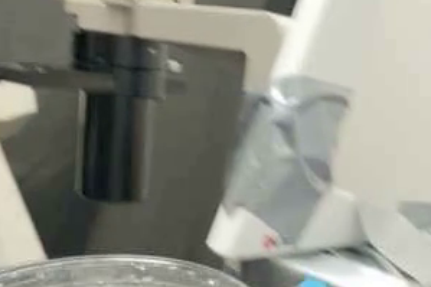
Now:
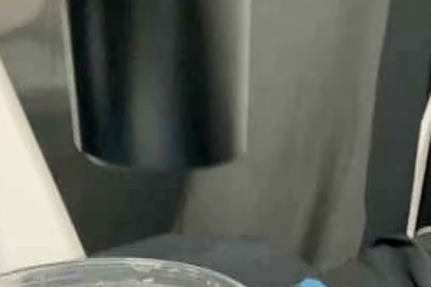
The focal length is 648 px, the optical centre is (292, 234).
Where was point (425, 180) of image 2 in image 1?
hidden
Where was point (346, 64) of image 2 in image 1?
[213, 160]
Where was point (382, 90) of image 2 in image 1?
hidden
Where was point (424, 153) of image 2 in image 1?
hidden
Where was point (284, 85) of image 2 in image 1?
[166, 174]
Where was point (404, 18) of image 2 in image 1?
hidden
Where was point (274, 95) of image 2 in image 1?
[159, 180]
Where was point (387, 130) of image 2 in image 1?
hidden
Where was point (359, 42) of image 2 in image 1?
[223, 146]
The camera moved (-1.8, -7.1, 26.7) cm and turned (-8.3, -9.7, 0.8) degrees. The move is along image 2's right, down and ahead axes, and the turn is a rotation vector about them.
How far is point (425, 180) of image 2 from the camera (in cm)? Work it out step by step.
Same point in image 1: hidden, so can't triangulate
Depth by eye ≈ 89.5 cm
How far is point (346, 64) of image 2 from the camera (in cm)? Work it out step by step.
Same point in image 1: (213, 160)
Lens distortion: small
Corrected for the turn = (213, 160) rotated by (8.3, 9.7, -0.8) degrees = (321, 64)
Parallax in x = 321 - 346 = -25 px
Pixels from centre = 321 - 292 = 29 px
Depth = (focal length * move right - pixels from centre * move ahead) / parallax = (648 * (-1.8) - 29 * 26.7) / (-25) = (-1166.4 - 774.3) / (-25) = -1940.7 / (-25) = 77.6 cm
